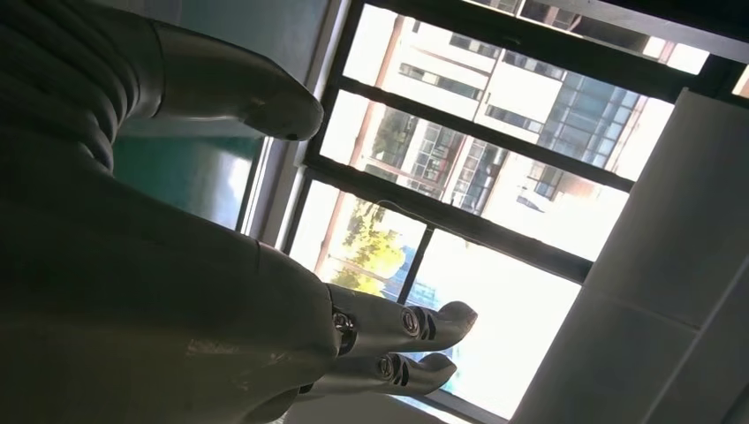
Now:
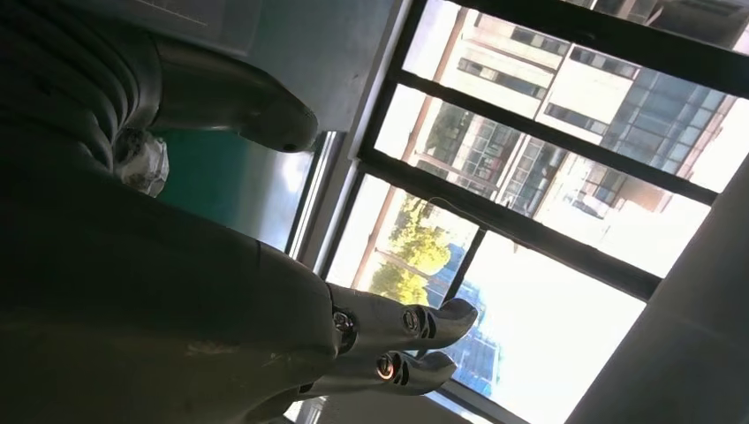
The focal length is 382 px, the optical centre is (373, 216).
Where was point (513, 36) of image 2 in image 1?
[451, 42]
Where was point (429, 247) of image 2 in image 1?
[384, 251]
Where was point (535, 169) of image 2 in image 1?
[480, 168]
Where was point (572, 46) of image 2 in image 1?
[503, 51]
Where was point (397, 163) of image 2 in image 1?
[345, 168]
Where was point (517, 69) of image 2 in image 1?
[455, 73]
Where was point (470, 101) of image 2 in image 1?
[412, 105]
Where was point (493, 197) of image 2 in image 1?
[441, 197]
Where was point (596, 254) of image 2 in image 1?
[538, 245]
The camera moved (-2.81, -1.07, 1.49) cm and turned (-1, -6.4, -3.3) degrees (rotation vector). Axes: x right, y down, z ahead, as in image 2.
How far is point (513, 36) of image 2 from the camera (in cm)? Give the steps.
Match in image 1: (451, 42)
Lens distortion: small
Without the rotation = (451, 42) rotated by (1, 6.4, 3.3) degrees = (508, 34)
Shift in x = 508 - 513 = -5 px, too small to triangulate
Depth ~ 205.3 cm
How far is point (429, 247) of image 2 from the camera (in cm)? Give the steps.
Match in image 1: (384, 251)
Lens distortion: small
Without the rotation = (384, 251) rotated by (1, 6.4, 3.3) degrees = (425, 246)
Shift in x = 425 - 429 = -4 px, too small to triangulate
Depth ~ 230.9 cm
